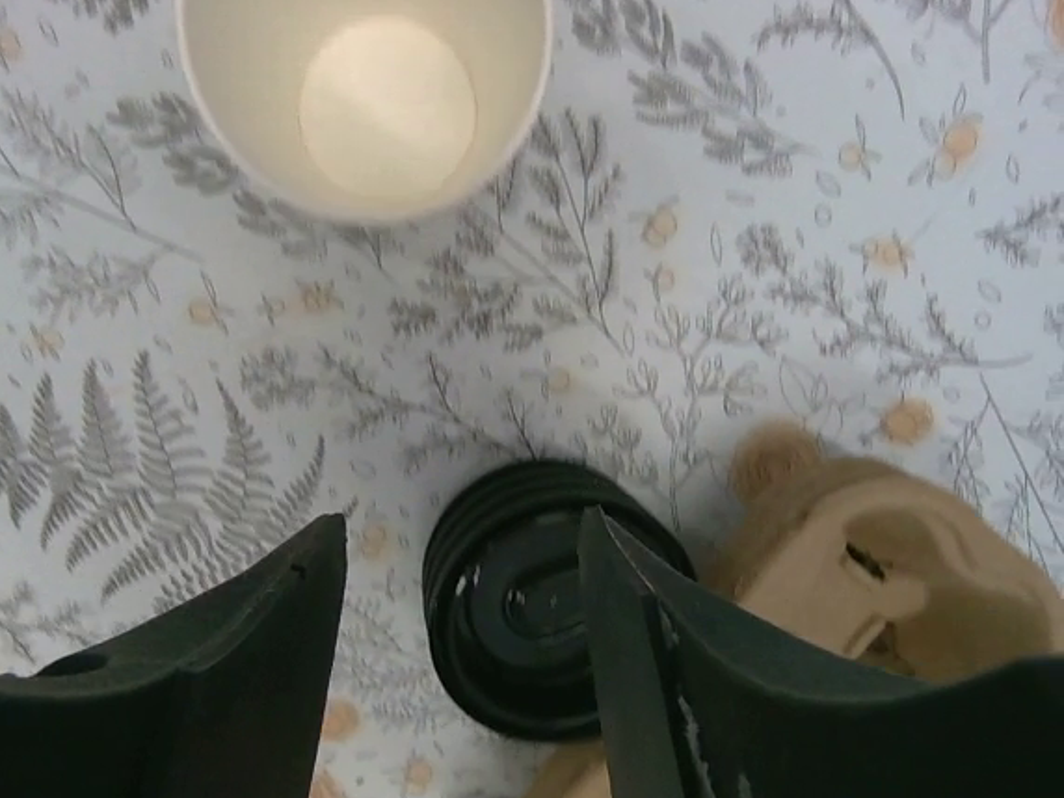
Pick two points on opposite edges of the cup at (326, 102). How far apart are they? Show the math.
True span ≈ 8.0 cm
Edges: (198, 102), (538, 102)
Span in pixels = 538 − 198 = 340 px
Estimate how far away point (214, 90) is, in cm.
17.4
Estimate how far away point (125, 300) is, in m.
0.27
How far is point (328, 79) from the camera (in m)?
0.25
